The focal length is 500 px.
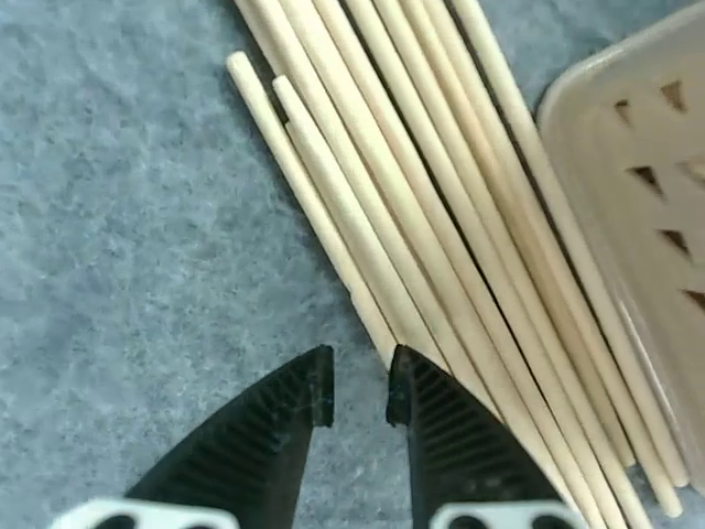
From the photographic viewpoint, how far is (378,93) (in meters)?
0.12

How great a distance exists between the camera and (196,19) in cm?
12.4

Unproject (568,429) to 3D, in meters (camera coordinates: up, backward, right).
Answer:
(-0.047, -0.142, 0.058)

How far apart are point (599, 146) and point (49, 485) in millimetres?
166

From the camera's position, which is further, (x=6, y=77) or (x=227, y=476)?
(x=6, y=77)

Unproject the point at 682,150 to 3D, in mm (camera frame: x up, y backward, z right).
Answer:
(22, -95, 60)

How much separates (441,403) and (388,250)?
4.3 centimetres

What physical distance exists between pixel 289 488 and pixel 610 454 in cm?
10.2

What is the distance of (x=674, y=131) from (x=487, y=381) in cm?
7.5

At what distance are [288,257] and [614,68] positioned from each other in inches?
3.64

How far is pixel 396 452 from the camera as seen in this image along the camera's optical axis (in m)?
0.14

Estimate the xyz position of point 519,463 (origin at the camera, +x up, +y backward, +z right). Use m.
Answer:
(-0.035, -0.087, 0.027)

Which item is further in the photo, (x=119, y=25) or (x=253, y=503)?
(x=119, y=25)

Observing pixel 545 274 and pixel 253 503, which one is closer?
pixel 253 503

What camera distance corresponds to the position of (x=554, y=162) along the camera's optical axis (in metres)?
0.13

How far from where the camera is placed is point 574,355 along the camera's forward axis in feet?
0.46

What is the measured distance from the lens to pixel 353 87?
0.12m

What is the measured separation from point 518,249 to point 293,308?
63mm

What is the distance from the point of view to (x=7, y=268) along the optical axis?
0.12 m

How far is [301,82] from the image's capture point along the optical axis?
0.398 ft

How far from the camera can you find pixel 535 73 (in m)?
0.14
